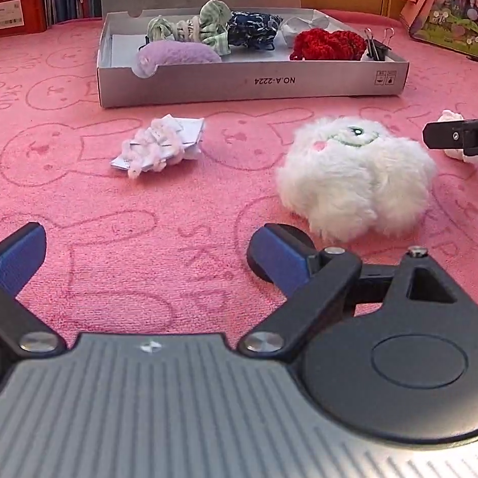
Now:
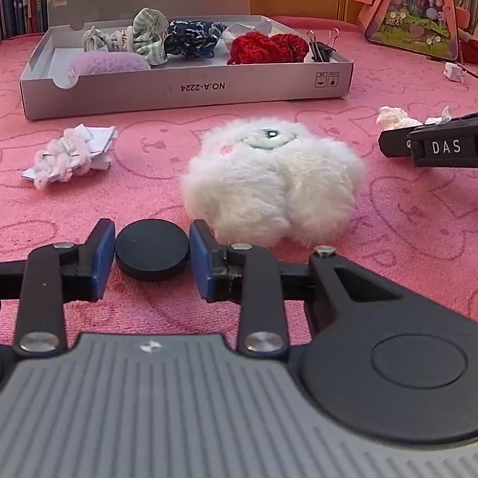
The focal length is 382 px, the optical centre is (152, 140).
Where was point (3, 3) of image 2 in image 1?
out of view
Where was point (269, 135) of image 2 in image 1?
[355, 132]
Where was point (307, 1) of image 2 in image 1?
out of view
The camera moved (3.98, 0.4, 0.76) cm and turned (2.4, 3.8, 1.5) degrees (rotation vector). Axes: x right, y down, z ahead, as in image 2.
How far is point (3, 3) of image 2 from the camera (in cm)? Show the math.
Same point in image 1: out of view, so can't triangulate
Depth by eye ≈ 54.9 cm
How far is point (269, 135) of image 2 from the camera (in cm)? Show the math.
Same point in image 1: (355, 132)
Lens distortion: too large to triangulate
Depth by eye ≈ 19.1 cm
